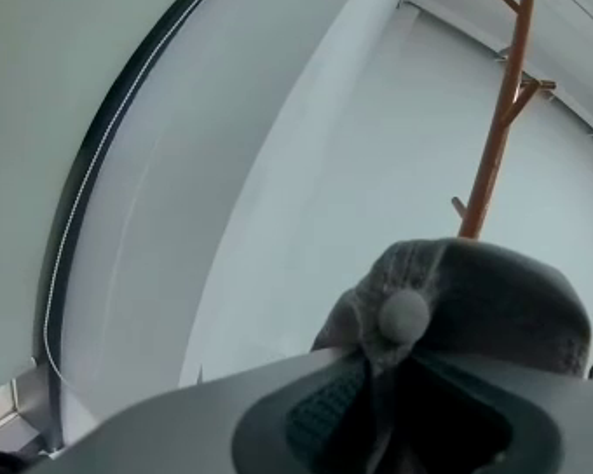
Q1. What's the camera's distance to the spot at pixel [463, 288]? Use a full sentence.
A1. The distance from the camera to the spot at pixel [463, 288] is 3.4 inches.

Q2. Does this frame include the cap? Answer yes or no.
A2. yes

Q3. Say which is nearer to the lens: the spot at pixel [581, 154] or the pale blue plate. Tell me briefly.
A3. This photo doesn't show any pale blue plate.

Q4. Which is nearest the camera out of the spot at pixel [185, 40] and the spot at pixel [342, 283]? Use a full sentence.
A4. Between the spot at pixel [185, 40] and the spot at pixel [342, 283], the one that comes first in depth is the spot at pixel [185, 40].

